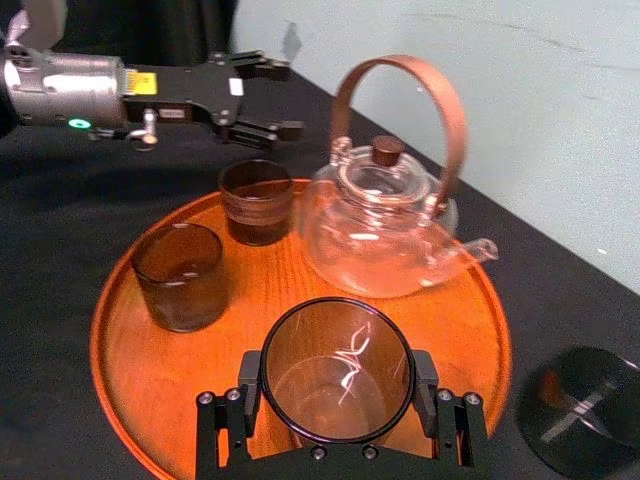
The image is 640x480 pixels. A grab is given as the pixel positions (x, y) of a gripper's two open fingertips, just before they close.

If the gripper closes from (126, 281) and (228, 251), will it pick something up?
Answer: Yes

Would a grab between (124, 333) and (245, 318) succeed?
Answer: No

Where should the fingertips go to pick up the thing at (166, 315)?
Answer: [[126, 292], [237, 264]]

